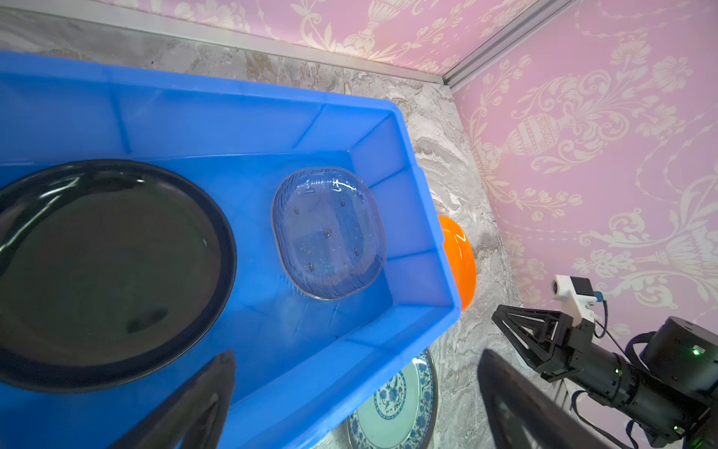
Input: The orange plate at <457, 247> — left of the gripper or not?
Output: Nope
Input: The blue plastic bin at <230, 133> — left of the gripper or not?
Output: Yep
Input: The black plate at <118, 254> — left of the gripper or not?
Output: Yep
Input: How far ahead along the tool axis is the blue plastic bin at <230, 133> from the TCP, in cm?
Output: 17.5 cm
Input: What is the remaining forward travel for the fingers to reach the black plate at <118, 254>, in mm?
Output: 95 mm
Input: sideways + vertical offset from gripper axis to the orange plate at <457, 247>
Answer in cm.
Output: 18.8 cm to the right; 15.8 cm down
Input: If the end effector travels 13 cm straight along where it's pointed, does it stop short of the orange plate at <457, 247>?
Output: Yep
